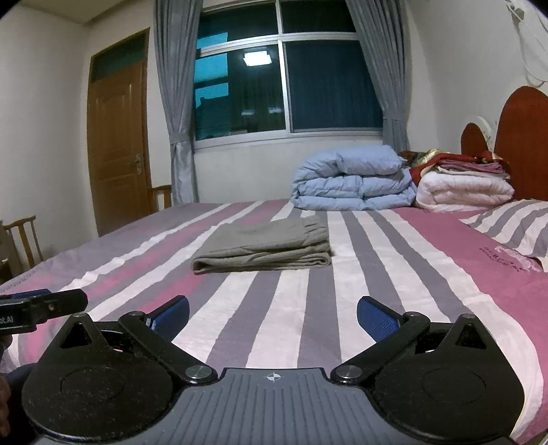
### How far do you reckon the spot at pixel (x=59, y=181) is from the door located at (x=118, y=144) (m)?
Roughly 0.72 m in a straight line.

### Along the viewing direction, how far away is the door located at (x=118, y=144) (m)?
The depth is 1.98 m.

### Is the gap between the camera and the spot at pixel (x=59, y=181) smaller than 3 m? (Y/N)
Y.

